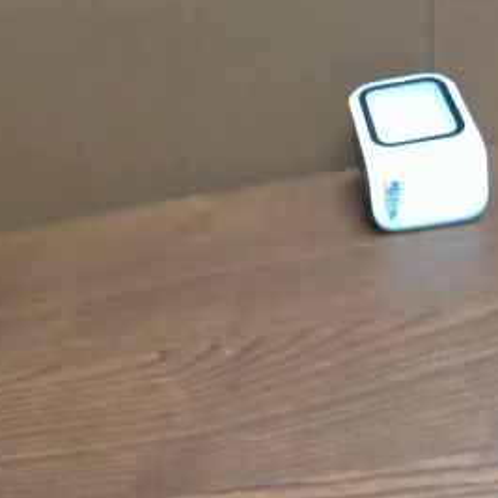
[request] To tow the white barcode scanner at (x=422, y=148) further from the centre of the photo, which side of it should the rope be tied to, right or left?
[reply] Right
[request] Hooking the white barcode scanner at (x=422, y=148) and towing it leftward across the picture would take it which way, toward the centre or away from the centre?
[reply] Toward the centre
